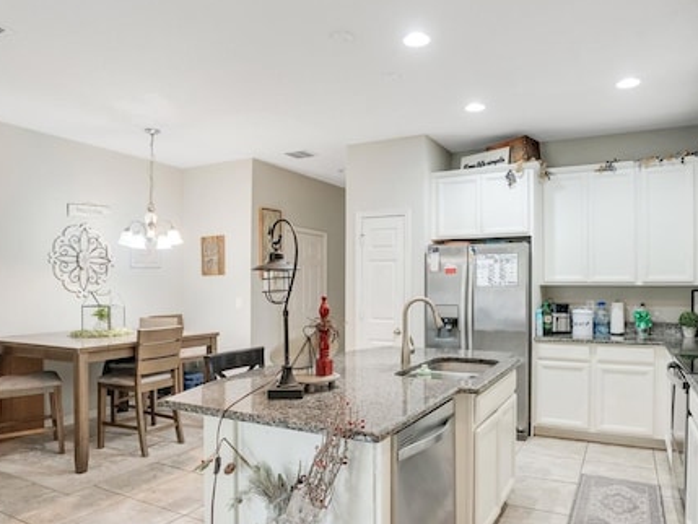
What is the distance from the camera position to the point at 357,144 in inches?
196

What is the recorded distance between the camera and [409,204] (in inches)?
183

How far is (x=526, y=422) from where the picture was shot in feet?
13.6

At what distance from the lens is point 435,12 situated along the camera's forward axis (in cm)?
256

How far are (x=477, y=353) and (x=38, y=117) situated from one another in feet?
13.4

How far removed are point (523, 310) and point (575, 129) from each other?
5.60 ft

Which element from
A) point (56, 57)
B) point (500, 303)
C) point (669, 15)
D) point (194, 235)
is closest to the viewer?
point (669, 15)

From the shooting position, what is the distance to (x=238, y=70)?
11.0ft

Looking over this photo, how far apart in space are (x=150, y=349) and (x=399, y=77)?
2.82 meters

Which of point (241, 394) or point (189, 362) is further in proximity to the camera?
point (189, 362)

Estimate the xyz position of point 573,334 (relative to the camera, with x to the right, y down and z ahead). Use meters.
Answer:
(1.98, 0.64, 4.22)

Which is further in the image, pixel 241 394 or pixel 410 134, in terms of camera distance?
pixel 410 134

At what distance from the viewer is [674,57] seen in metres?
2.91

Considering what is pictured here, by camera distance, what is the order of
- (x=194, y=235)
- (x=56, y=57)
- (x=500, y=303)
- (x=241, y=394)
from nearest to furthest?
(x=241, y=394) < (x=56, y=57) < (x=500, y=303) < (x=194, y=235)

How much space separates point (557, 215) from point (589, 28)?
2071mm

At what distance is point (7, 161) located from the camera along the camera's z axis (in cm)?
468

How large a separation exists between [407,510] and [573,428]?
9.63 feet

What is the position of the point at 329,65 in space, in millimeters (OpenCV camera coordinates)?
(-111, -1244, 3233)

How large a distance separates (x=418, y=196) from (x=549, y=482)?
2604 millimetres

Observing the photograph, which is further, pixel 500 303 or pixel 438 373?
pixel 500 303

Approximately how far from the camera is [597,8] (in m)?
2.45

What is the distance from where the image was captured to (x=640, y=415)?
3.77 m

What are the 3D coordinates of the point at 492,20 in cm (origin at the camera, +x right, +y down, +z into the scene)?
(76, -127, 260)
